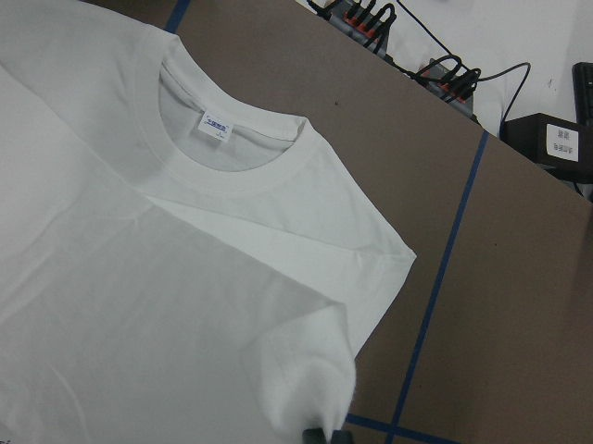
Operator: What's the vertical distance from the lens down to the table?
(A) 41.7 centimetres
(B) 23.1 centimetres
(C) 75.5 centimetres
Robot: A
